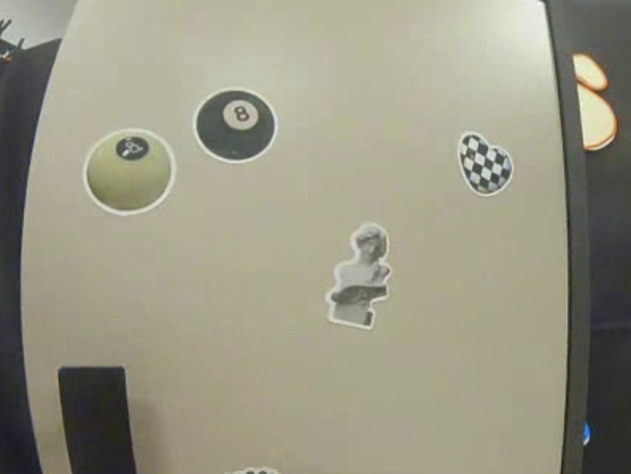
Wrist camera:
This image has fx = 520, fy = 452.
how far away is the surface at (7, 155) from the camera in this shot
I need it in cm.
around 87.0 centimeters
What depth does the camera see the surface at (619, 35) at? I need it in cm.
around 86.9 centimeters
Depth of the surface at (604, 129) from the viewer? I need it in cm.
around 82.0 centimeters
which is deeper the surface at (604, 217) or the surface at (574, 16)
the surface at (574, 16)
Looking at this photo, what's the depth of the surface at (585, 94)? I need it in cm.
around 84.6 centimeters
